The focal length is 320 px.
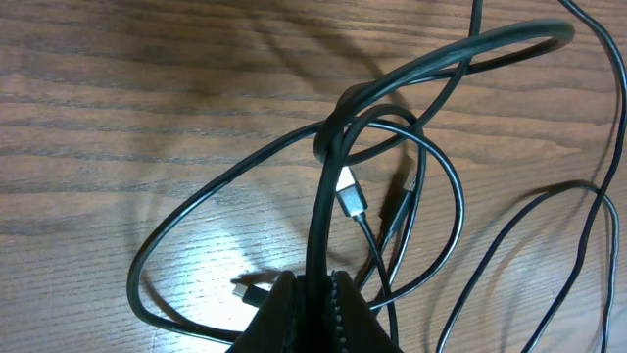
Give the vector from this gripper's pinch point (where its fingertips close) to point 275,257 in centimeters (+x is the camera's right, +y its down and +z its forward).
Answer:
(-2.2, 1.3, 9.0)

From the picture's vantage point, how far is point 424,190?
213 millimetres

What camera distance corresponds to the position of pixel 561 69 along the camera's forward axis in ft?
0.771

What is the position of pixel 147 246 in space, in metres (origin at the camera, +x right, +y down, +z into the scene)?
(-0.084, 0.035, 0.159)

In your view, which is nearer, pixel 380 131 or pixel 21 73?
pixel 21 73

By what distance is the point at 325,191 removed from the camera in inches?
3.58

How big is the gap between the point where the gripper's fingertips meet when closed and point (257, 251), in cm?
9.1

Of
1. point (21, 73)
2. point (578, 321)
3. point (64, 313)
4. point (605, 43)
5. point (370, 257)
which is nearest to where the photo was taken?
point (21, 73)

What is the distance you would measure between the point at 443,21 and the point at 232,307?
0.211 metres

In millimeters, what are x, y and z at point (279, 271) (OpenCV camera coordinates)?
(-21, 55, 188)

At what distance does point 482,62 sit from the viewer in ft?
0.680

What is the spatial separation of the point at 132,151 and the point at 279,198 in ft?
0.251

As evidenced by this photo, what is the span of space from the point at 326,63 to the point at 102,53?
0.347 feet

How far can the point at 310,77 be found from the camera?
17.2 centimetres

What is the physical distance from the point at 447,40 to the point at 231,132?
143 mm

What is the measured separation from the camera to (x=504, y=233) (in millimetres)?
244

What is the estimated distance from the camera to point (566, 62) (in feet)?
0.772

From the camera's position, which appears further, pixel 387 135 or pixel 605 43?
pixel 605 43

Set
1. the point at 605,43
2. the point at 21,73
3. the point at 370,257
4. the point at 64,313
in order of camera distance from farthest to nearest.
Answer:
the point at 605,43 → the point at 370,257 → the point at 64,313 → the point at 21,73

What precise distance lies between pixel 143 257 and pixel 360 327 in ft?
0.447

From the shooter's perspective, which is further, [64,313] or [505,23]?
[505,23]

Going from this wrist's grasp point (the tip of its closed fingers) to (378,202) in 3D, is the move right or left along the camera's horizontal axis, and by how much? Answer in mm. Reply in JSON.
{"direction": "right", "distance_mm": 41}

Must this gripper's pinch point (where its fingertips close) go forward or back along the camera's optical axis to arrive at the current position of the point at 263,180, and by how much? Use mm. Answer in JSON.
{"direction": "forward", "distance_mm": 78}

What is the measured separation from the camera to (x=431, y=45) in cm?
19.3

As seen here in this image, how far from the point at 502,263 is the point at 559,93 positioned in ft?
0.453

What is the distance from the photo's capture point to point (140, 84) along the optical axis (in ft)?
0.476

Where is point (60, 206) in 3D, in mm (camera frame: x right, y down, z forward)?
(-117, 13, 144)
